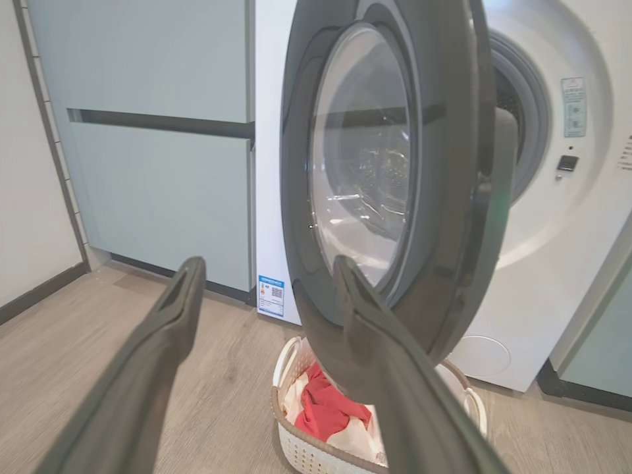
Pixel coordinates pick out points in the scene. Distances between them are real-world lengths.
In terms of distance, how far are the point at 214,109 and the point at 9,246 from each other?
670mm

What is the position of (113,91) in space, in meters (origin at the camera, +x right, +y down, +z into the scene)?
(-0.446, -0.322, 0.660)

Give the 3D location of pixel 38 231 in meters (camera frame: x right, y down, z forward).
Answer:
(-0.768, -0.014, 0.811)

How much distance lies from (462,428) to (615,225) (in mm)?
607

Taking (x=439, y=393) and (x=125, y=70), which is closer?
(x=439, y=393)

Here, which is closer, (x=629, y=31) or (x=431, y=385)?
(x=431, y=385)

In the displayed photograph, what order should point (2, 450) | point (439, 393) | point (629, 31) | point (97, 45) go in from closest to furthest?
1. point (439, 393)
2. point (629, 31)
3. point (2, 450)
4. point (97, 45)

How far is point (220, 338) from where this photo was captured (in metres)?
0.797

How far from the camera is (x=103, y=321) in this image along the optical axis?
814 mm

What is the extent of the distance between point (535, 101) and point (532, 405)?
0.600 metres

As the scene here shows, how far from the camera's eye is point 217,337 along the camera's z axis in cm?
79.6

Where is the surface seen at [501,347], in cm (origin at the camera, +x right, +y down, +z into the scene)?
(35.3, 21.3, 66.3)

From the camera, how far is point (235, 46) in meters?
0.540

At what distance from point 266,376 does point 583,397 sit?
0.643m

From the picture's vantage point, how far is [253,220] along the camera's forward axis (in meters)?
0.713

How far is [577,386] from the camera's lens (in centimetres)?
67.6

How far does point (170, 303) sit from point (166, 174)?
73.5 cm

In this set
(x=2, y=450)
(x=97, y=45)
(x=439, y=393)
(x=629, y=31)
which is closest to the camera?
(x=439, y=393)

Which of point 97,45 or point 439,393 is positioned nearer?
point 439,393

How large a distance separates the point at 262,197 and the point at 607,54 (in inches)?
21.96

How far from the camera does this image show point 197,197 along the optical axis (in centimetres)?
72.8

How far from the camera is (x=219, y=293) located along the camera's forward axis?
93.5cm

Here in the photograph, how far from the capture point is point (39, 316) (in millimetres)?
804
